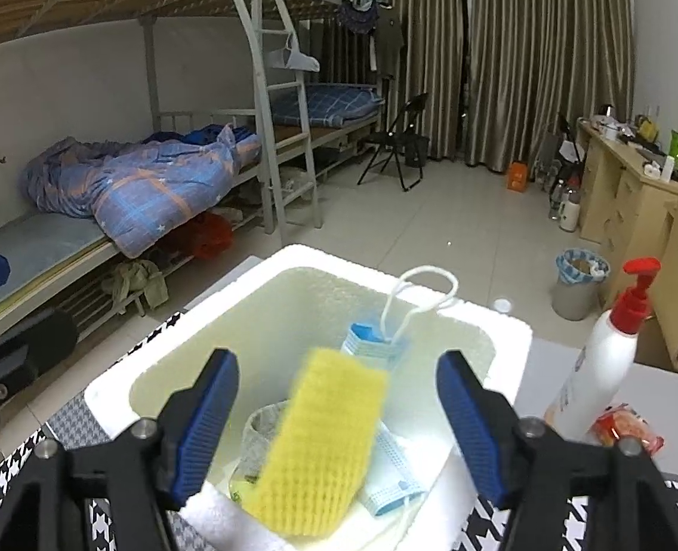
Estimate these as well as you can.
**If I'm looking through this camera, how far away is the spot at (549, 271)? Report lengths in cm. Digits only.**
182.0

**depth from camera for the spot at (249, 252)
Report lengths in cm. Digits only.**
198.9

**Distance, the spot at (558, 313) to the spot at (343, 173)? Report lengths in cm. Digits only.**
211.7

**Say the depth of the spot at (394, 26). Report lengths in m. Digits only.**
2.790

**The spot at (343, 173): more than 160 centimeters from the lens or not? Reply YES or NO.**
YES

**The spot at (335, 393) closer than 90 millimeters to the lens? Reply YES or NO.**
NO

